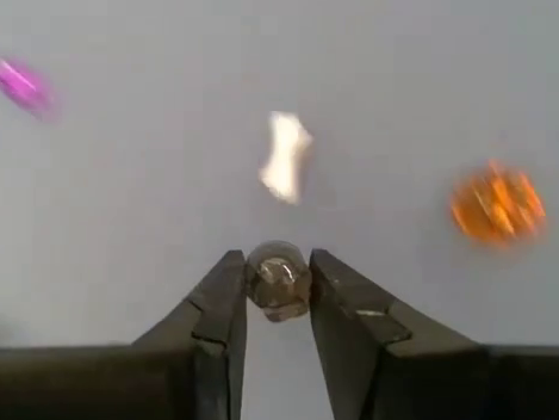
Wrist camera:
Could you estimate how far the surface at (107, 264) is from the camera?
Around 0.146 metres.
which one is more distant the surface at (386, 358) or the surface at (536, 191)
The surface at (536, 191).
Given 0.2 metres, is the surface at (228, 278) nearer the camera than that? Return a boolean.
True
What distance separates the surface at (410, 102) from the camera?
Around 0.142 metres.
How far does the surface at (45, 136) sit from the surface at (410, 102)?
Around 0.141 metres.
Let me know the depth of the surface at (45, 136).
Around 0.149 metres.
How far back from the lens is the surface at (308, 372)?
Around 0.141 metres.
